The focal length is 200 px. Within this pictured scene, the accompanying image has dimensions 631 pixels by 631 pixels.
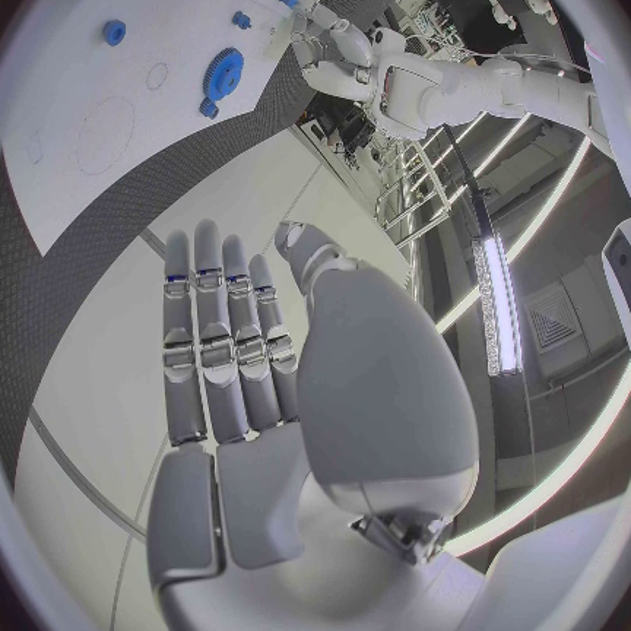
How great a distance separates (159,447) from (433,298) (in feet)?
8.396

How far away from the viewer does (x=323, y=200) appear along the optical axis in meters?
1.015

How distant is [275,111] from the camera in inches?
14.92

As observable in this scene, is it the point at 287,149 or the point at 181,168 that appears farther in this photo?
the point at 287,149

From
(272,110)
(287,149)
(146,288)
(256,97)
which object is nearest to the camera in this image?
(256,97)

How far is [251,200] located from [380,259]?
2.598 ft

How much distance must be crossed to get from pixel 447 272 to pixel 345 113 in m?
1.693

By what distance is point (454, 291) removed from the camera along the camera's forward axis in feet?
5.815

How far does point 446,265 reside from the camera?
1.941 meters

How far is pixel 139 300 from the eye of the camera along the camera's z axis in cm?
63.3

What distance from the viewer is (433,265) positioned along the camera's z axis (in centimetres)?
209.9

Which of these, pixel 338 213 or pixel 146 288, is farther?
pixel 338 213

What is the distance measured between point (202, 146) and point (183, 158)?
0.137 feet

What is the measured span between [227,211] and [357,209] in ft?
2.374

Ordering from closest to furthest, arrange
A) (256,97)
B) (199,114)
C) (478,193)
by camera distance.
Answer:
1. (199,114)
2. (256,97)
3. (478,193)

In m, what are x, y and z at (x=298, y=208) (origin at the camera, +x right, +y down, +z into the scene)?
(-0.089, -0.451, 0.970)

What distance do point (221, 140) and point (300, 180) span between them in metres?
0.773

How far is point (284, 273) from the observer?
37.68 inches

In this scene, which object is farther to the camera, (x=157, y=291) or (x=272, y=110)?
(x=157, y=291)

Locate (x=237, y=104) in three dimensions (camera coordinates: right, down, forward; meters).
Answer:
(-0.129, -0.274, 0.232)

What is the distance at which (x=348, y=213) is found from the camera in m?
1.065

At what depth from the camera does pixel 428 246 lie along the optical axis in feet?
7.280

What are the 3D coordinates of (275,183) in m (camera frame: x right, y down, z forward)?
(-0.210, -0.546, 0.914)
